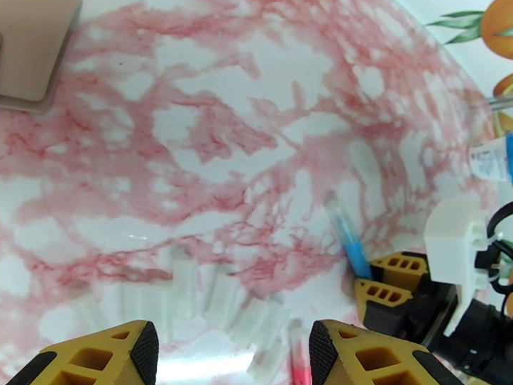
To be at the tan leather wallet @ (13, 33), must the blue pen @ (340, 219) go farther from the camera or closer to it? Closer
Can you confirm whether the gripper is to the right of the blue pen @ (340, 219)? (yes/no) No
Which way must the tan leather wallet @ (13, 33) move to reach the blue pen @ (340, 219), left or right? Right
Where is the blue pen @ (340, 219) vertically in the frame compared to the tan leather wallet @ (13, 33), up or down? Down
